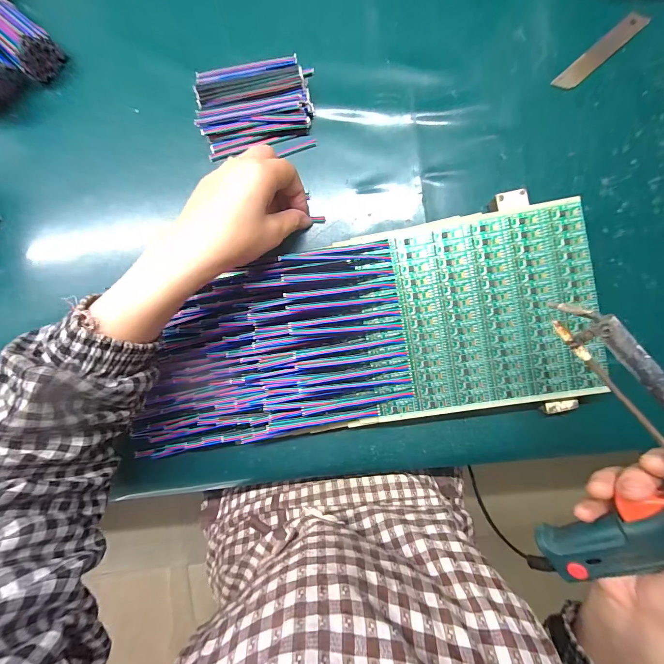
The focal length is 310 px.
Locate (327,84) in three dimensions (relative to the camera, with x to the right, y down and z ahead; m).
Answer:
(-0.004, -0.239, 0.303)

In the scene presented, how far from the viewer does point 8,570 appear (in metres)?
0.17

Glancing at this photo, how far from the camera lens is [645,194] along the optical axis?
29.1cm

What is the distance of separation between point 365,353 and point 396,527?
151 millimetres

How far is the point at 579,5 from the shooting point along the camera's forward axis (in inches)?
11.67

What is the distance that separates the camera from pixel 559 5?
29.8 cm

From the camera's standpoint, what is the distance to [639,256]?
29.4cm

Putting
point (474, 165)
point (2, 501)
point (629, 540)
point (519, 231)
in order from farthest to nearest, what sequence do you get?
1. point (474, 165)
2. point (519, 231)
3. point (629, 540)
4. point (2, 501)

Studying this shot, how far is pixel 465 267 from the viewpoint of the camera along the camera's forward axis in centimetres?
27.3

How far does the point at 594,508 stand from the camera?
0.22 metres

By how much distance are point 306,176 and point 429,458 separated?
0.975ft

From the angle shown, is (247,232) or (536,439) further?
(536,439)

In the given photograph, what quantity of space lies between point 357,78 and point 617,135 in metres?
0.25

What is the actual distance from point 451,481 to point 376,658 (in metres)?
0.25

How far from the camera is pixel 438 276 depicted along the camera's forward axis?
27.5 cm

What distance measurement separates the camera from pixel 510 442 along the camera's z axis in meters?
0.29

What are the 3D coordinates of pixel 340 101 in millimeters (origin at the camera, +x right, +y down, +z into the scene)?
(9, -223, 303)

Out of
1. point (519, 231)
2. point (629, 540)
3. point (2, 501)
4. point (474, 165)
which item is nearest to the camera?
point (2, 501)

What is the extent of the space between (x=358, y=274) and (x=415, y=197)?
10.0 cm

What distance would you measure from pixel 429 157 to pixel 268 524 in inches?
15.85

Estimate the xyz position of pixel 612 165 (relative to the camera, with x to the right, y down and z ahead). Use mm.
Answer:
(260, -154, 290)

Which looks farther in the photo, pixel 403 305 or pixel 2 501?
pixel 403 305

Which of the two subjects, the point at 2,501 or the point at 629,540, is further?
the point at 629,540
